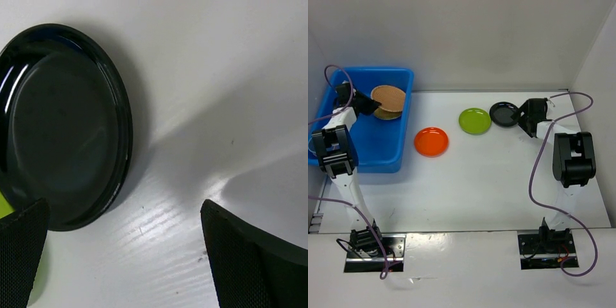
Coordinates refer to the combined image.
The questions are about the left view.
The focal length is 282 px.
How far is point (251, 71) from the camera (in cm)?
14.9
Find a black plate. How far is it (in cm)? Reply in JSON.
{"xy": [55, 121], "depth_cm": 21.6}
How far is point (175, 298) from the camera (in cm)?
19.1
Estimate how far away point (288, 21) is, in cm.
13.8
